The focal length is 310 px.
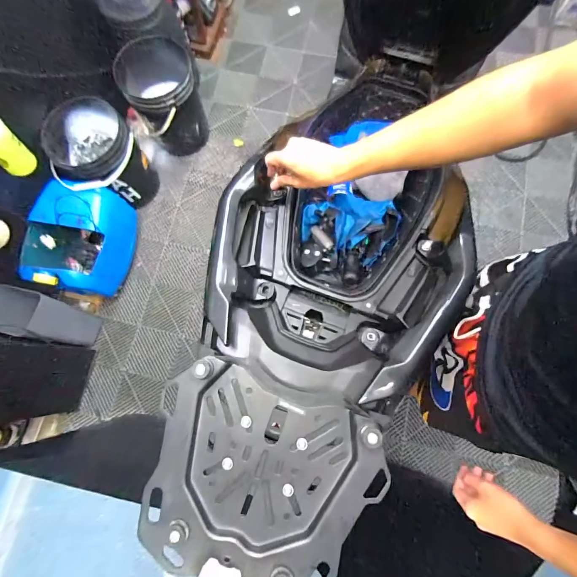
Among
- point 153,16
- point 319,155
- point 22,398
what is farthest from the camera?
point 153,16

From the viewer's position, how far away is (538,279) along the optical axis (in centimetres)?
47.2

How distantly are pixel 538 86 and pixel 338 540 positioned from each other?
1.739 feet

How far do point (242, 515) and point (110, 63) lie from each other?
164.2 cm

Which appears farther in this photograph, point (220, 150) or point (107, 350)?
point (220, 150)

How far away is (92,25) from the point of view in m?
1.211

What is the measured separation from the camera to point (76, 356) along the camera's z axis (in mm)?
1291

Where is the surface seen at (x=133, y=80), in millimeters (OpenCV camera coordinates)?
(-671, -902, 1354)

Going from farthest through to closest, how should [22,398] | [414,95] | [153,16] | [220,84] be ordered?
[220,84]
[153,16]
[22,398]
[414,95]

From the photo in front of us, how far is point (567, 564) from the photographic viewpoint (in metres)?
0.380

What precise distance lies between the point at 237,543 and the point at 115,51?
5.559ft

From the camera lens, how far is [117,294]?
1392 mm

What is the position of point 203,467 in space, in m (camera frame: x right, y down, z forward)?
(-0.108, 0.225, 0.393)

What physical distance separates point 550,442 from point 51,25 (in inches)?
72.18

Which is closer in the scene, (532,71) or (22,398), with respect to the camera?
(532,71)

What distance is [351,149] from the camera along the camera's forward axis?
46.4 centimetres

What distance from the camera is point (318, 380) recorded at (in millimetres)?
470

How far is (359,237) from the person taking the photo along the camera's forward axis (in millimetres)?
663

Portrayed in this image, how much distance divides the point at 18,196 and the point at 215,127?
0.904 m

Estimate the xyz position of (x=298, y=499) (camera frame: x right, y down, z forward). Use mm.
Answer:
(13, 259, 383)

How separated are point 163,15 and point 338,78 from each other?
81.9 centimetres

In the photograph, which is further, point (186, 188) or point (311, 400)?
point (186, 188)

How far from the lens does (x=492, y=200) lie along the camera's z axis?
1455 mm
